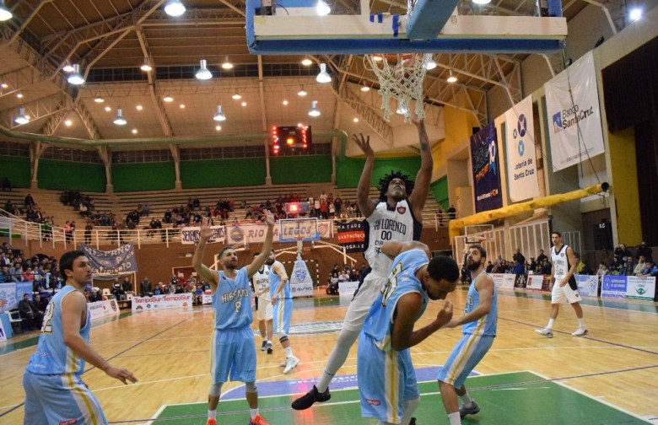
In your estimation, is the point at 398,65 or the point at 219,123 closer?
the point at 398,65

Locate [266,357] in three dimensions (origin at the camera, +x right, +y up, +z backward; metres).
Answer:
(-1.13, -2.60, -9.53)

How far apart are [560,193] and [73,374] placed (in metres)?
23.1

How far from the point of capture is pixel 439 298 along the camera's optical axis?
10.4 ft

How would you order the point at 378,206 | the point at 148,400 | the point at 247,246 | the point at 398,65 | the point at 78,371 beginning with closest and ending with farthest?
1. the point at 78,371
2. the point at 378,206
3. the point at 148,400
4. the point at 398,65
5. the point at 247,246

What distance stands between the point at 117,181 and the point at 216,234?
1480 centimetres

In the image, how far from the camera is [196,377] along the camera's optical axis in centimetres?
816

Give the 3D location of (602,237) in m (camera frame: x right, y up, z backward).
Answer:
(10.69, -0.97, -20.70)

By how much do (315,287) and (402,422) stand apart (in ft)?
93.0

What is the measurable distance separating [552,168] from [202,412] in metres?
20.5

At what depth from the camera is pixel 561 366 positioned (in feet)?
23.5

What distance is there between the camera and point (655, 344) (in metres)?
8.34

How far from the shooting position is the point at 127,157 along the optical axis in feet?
129

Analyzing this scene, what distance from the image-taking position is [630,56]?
17500 mm

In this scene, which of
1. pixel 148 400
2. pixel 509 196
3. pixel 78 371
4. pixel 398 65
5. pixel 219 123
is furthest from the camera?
pixel 219 123

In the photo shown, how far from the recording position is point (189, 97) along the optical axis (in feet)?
108

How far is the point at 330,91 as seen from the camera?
112 ft

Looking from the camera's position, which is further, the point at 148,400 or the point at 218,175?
the point at 218,175

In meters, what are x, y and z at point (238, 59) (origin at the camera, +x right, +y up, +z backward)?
(-5.36, 9.05, -31.31)

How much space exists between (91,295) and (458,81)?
22.7 meters

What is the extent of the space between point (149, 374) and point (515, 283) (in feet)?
58.5

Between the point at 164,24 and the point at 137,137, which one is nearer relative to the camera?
the point at 164,24

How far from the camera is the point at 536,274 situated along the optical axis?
21.1 m
